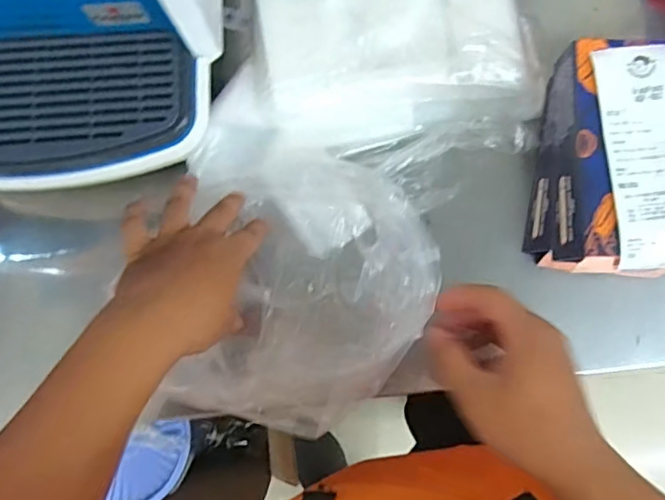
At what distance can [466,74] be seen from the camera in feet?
1.683

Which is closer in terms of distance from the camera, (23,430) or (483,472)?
(23,430)

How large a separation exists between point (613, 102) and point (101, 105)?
41.3 centimetres

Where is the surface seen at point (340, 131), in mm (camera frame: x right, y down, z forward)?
(9, -113, 541)

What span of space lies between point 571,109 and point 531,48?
12.1 centimetres

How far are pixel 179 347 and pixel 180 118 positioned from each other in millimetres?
192

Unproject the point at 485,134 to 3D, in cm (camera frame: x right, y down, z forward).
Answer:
(14.4, -10.9, 52.4)

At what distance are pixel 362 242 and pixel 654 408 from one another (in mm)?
1460

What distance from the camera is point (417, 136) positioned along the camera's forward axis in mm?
542

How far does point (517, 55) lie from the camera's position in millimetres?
513

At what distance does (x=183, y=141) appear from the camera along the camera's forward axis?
488 mm

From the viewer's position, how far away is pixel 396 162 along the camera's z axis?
20.92 inches

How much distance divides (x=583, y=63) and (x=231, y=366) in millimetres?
387

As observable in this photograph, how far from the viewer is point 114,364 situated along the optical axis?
1.176 ft

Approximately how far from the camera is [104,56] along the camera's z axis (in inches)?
19.43

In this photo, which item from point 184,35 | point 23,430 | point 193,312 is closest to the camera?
point 23,430

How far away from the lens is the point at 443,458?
1.874ft

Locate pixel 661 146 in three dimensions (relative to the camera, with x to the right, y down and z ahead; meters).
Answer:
(0.252, -0.079, 0.415)

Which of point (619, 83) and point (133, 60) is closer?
point (619, 83)

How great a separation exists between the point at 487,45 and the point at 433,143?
0.101 meters

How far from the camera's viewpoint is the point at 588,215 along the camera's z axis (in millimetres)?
423

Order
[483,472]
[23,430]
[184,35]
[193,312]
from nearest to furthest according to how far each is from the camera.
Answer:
[23,430] < [193,312] < [184,35] < [483,472]
